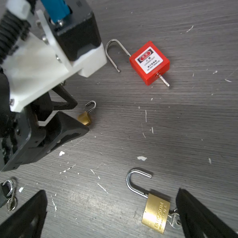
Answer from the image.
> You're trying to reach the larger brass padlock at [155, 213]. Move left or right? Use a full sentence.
Horizontally, the larger brass padlock at [155, 213] is offset from the gripper to the right.
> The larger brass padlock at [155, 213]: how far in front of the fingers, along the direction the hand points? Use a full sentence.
The larger brass padlock at [155, 213] lies ahead of the gripper tips, along the gripper axis, by 3.5 cm.
